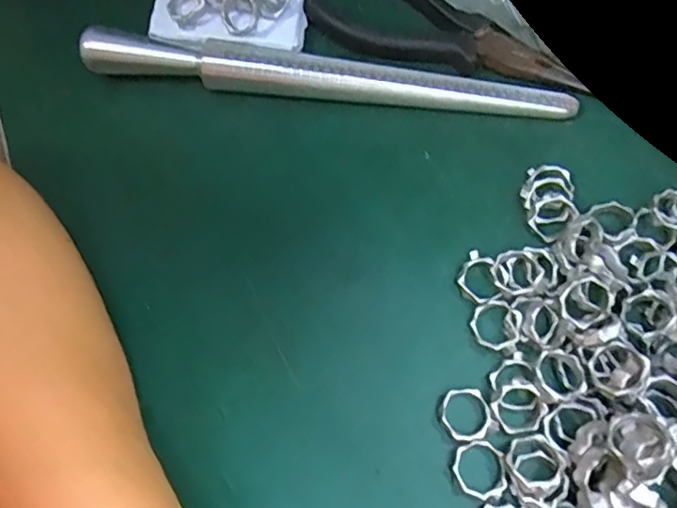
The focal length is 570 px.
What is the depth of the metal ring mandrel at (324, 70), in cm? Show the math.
Edge pixels: (79, 48), (578, 114)
Physical size ≈ 24.7 cm
Size in pixels = √((578 − 79)² + (114 − 48)²) = 503 px
Distance = focal length × physical size ÷ size in pixels = 570 × 24.7 ÷ 503 = 28.0 cm
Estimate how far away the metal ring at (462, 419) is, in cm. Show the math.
Edge pixels: (438, 416), (491, 416)
Physical size ≈ 2.1 cm
Size in pixels = 491 − 438 = 53 px
Distance = focal length × physical size ÷ size in pixels = 570 × 2.1 ÷ 53 = 22.6 cm
